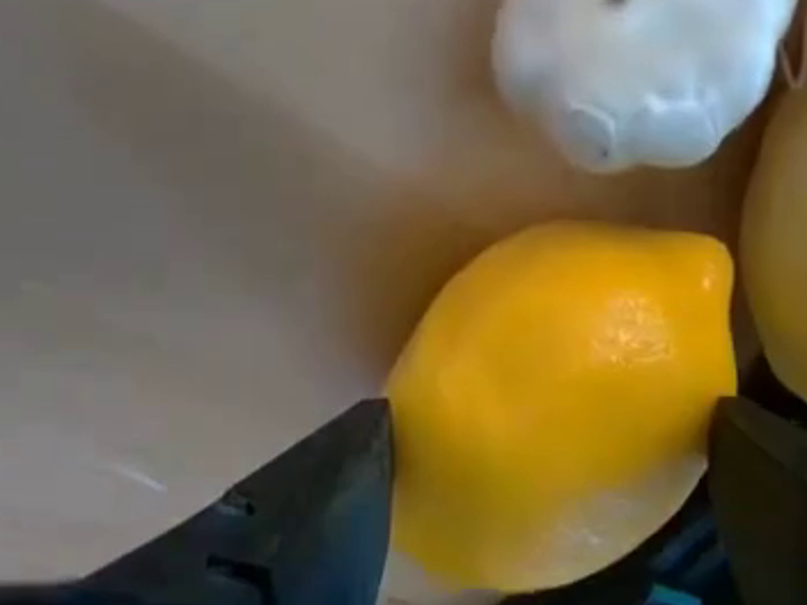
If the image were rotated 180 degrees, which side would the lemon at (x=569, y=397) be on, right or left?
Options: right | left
left
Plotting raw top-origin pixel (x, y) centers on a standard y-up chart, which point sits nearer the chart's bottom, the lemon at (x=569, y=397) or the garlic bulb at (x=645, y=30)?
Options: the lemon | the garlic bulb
the garlic bulb
